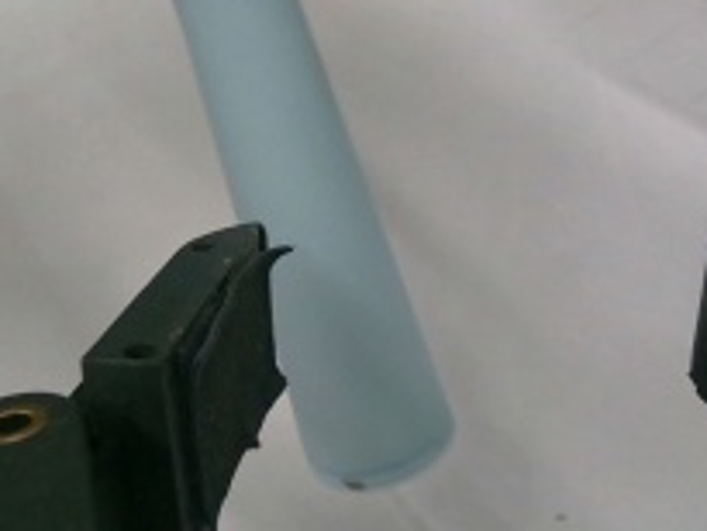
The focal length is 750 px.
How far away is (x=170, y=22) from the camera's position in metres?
0.338

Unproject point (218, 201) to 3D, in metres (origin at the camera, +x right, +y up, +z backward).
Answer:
(-0.044, 0.022, -0.258)

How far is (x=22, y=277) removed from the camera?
0.837 feet

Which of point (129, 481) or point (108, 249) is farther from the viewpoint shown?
point (108, 249)

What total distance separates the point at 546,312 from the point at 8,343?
162 mm

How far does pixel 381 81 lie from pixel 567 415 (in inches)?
5.96

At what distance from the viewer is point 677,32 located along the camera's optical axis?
0.864ft

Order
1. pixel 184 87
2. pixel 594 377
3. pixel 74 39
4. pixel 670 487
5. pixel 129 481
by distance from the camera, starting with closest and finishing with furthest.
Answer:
pixel 129 481 < pixel 670 487 < pixel 594 377 < pixel 184 87 < pixel 74 39

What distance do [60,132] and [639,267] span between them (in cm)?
22.2

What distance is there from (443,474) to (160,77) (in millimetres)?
207

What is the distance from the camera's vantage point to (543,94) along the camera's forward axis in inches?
10.13

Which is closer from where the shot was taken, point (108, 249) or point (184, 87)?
point (108, 249)

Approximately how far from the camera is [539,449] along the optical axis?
0.585ft

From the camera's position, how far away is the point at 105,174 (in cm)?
28.0

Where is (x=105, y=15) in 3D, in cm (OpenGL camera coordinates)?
(-11.2, 11.4, -35.3)

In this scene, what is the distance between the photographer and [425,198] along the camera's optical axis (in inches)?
9.37

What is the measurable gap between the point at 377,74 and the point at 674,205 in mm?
123

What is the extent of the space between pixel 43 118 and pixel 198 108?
0.220 ft

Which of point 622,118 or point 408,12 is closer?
point 622,118

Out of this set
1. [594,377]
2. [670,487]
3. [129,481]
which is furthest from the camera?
[594,377]

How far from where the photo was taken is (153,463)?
0.073 metres

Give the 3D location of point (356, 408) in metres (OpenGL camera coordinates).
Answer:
(0.001, -0.030, -0.158)

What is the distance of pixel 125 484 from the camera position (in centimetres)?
7.4
